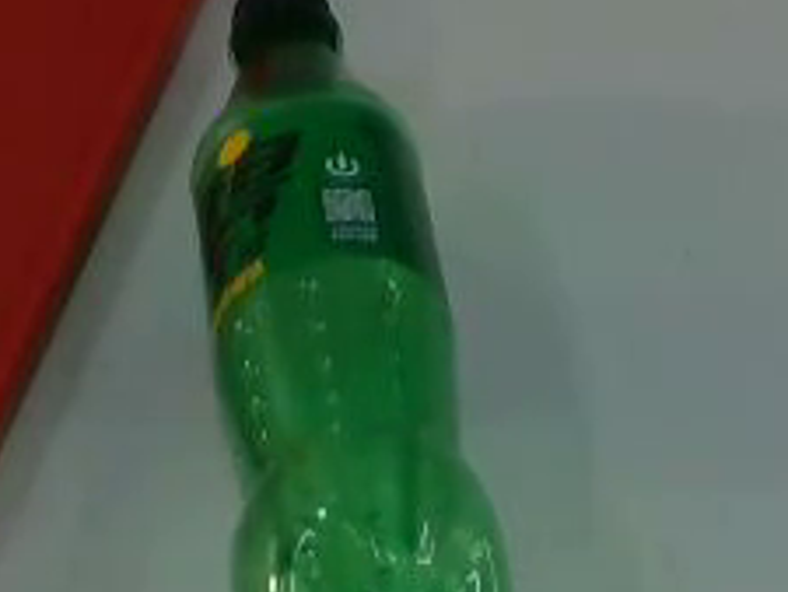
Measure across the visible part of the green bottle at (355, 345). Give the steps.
True span ≈ 5.6 cm
Edges: (218, 360), (451, 336)
Apparent span = sqrt((451 - 218)^2 + (360 - 336)^2) = 234 px
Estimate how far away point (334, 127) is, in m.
0.529
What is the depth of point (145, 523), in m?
0.527
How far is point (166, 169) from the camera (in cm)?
61.7
